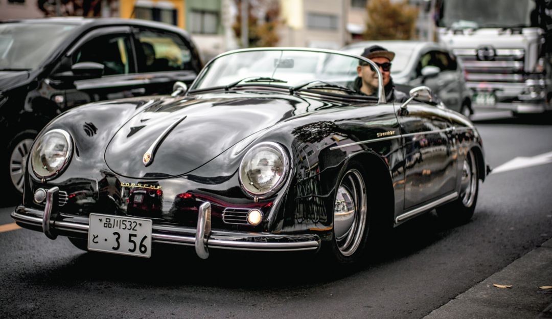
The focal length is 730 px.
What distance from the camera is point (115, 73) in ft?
25.1

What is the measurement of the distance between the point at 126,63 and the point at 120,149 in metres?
3.96

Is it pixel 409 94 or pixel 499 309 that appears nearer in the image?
pixel 499 309

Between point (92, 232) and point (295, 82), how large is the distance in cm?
184

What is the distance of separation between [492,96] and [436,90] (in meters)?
4.75

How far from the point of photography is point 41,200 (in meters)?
4.02

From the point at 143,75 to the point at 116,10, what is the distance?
17749 millimetres

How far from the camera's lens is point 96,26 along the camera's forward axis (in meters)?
7.50

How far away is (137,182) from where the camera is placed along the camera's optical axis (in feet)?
12.5

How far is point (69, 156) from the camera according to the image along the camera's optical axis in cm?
408

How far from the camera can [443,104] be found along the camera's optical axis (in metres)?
6.04

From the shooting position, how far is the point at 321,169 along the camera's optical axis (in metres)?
3.82

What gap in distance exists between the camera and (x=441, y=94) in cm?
1213

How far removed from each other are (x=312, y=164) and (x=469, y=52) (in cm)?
1330

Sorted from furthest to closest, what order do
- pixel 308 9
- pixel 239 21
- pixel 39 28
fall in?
pixel 308 9, pixel 239 21, pixel 39 28

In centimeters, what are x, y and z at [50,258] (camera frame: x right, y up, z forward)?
(-141, -62, 455)

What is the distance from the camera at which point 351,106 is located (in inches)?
183

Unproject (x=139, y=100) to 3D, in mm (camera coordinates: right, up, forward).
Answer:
(-907, 391, 4816)

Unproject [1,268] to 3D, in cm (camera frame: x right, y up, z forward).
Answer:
(-163, -65, 432)

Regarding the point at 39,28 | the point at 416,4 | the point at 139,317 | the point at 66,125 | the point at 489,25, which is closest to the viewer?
the point at 139,317

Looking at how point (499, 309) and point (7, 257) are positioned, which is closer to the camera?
point (499, 309)

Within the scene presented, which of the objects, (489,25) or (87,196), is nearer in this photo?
(87,196)

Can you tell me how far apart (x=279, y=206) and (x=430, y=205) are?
1774mm
